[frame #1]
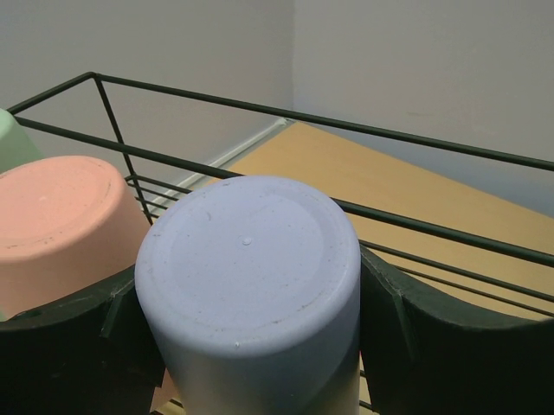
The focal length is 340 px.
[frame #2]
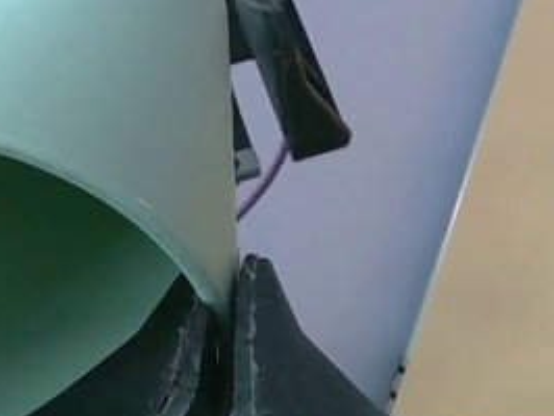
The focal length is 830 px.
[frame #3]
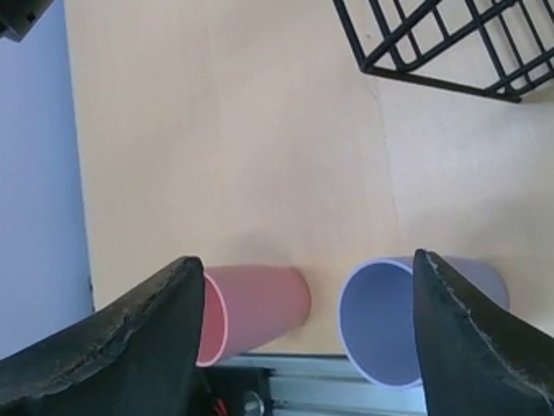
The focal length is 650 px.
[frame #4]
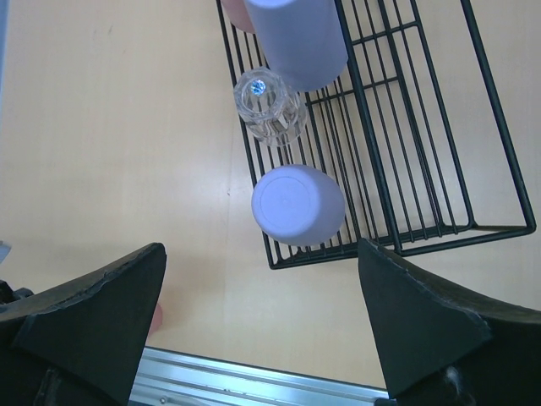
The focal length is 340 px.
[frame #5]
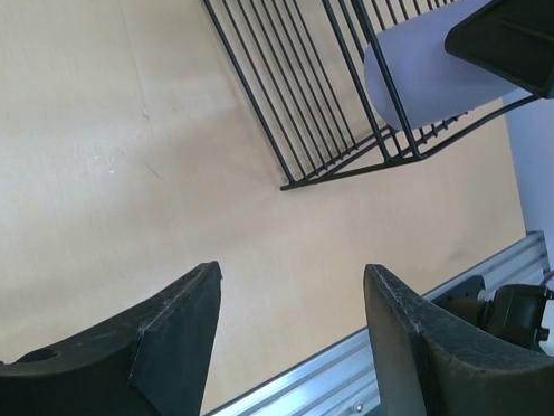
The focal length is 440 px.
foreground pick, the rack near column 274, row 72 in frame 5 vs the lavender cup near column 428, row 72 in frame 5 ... the lavender cup
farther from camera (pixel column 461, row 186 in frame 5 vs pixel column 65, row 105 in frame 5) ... pixel column 461, row 186 in frame 5
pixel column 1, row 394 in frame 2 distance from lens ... 16.1 centimetres
